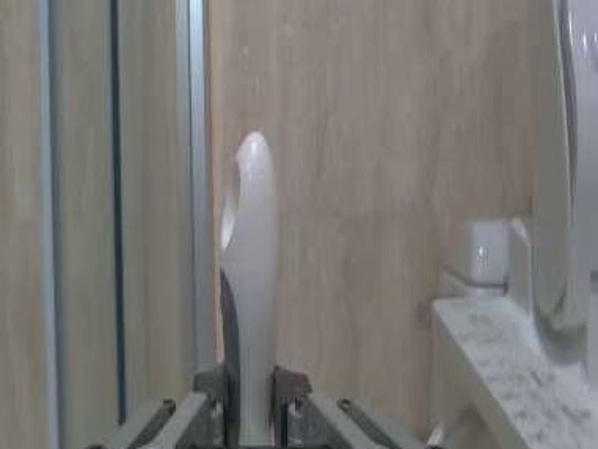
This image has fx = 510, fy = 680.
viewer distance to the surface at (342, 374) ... 87.0 centimeters
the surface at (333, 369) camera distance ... 86.9 centimeters
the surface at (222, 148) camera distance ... 86.4 centimeters
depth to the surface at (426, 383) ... 87.7 centimeters
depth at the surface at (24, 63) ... 85.7 centimeters
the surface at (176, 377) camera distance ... 80.3 centimeters
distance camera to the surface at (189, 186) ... 84.2 centimeters
